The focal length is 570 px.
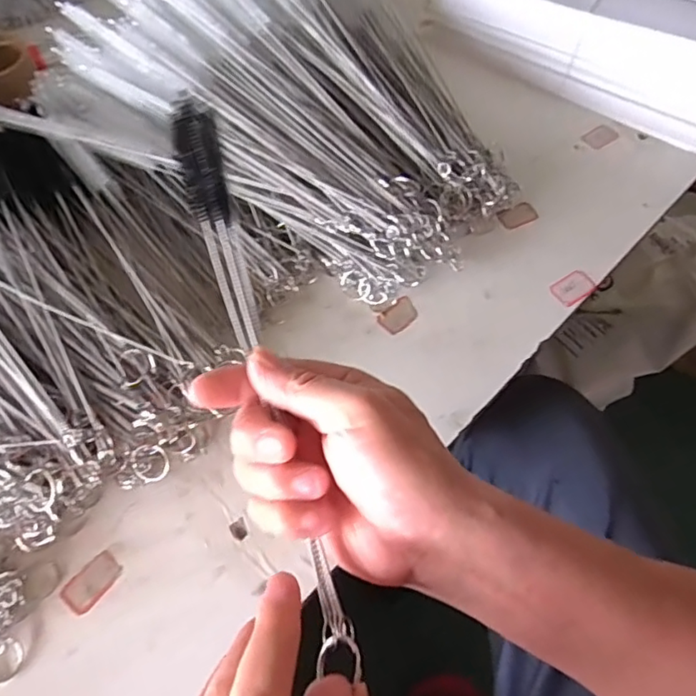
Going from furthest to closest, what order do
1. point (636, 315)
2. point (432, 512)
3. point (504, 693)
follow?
1. point (636, 315)
2. point (504, 693)
3. point (432, 512)

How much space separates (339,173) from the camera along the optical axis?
470 millimetres

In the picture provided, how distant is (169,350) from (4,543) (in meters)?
0.158

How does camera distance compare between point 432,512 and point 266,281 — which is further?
point 266,281

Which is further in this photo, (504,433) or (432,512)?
(504,433)

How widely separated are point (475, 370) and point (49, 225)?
0.343m

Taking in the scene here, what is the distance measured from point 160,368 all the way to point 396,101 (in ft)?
1.008

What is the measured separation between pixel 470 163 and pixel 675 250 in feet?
1.743

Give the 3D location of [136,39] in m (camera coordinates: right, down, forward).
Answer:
(-0.171, -0.249, 0.465)

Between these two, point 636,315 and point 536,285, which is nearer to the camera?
point 536,285

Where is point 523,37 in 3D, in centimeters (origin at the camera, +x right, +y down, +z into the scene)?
(18.2, -32.1, 59.1)

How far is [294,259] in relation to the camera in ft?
1.543

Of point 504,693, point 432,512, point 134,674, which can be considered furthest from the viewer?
point 504,693

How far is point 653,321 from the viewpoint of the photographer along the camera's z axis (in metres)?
0.931

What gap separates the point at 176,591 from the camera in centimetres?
37.1

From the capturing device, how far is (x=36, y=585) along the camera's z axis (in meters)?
0.364

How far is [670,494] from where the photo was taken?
50.09 inches

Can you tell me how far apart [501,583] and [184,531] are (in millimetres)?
222

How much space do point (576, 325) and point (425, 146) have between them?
2.153ft

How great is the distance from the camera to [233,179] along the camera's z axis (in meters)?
0.470

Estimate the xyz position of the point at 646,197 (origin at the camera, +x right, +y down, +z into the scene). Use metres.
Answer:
(0.280, -0.142, 0.537)

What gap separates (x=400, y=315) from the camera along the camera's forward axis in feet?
1.544

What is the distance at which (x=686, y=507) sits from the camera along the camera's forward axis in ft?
4.150
